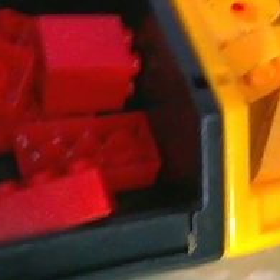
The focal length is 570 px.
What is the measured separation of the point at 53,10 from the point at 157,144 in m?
0.104

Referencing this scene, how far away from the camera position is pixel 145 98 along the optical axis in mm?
270

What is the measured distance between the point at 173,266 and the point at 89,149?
2.78 inches

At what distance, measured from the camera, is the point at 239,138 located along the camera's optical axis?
0.733ft

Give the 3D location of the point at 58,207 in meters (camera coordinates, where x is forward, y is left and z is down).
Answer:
(0.219, 0.031, 0.026)

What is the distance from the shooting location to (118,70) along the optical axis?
25.8cm

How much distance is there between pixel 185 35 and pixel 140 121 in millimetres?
49

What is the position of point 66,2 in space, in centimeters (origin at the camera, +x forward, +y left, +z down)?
(31.5, 3.9, -7.3)

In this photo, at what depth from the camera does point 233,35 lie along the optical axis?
31.6cm

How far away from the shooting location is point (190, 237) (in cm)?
23.0

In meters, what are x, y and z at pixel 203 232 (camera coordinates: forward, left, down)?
(0.228, -0.026, 0.038)

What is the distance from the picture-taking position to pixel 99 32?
0.268 meters

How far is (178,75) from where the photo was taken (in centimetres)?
23.6

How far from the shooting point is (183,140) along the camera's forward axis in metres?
0.237

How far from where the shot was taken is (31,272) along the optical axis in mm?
211
